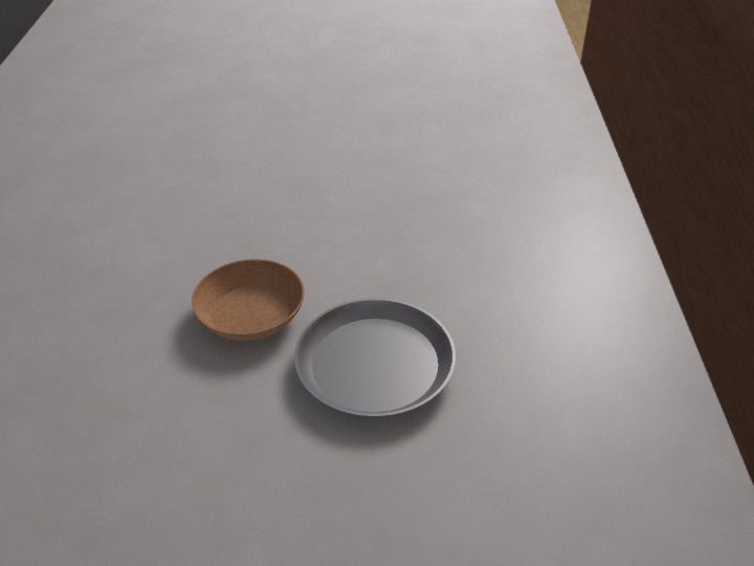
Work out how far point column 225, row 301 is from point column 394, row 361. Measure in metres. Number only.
0.179
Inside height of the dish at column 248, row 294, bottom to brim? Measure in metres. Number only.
0.021
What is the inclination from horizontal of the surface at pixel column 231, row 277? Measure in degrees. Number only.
56
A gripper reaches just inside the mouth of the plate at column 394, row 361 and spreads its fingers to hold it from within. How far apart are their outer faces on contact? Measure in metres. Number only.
0.135
